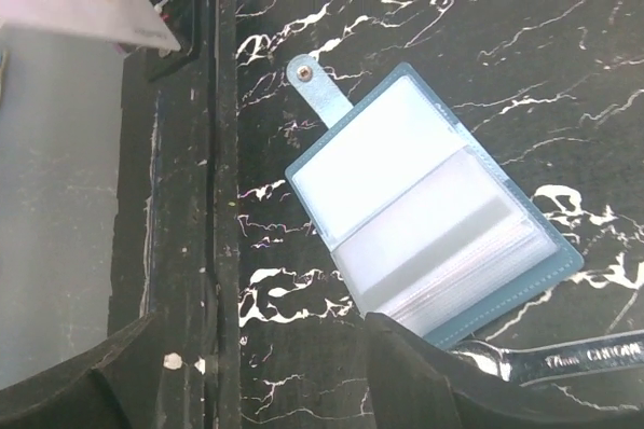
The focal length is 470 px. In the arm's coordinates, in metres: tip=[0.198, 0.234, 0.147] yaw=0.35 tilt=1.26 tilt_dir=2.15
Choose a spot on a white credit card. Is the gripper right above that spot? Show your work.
White credit card: pixel (118, 21)
Going straight down, the gripper lands at: (409, 358)
Offset right in the picture ≈ -0.023 m
Offset up in the picture ≈ 0.096 m
Picture right, in the arm's axes = (cos(yaw), sin(yaw)) = (cos(0.35), sin(0.35)) = (0.939, 0.343)
Picture up, in the arm's axes = (-sin(yaw), cos(yaw)) = (-0.343, 0.939)
Move = offset right * picture right + offset up * picture up = -0.023 * (0.939, 0.343) + 0.096 * (-0.343, 0.939) = (-0.055, 0.082) m
Target = tip + move = (0.198, 0.234) + (-0.055, 0.082) = (0.143, 0.316) m
Length of the move = sqrt((-0.055)^2 + 0.082^2) = 0.099 m
Lined up (within 0.02 m)? 0.099 >= 0.02, so no
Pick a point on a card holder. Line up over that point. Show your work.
Card holder: pixel (448, 250)
Going straight down, the gripper lands at: (409, 358)
Offset right in the picture ≈ 0.034 m
Offset up in the picture ≈ 0.048 m
Picture right, in the arm's axes = (cos(yaw), sin(yaw)) = (cos(0.35), sin(0.35)) = (0.939, 0.343)
Picture up, in the arm's axes = (-sin(yaw), cos(yaw)) = (-0.343, 0.939)
Move = offset right * picture right + offset up * picture up = 0.034 * (0.939, 0.343) + 0.048 * (-0.343, 0.939) = (0.015, 0.057) m
Target = tip + move = (0.198, 0.234) + (0.015, 0.057) = (0.213, 0.291) m
Length of the move = sqrt(0.015^2 + 0.057^2) = 0.059 m
Lined up already (within 0.02 m)? 0.059 >= 0.02, so no
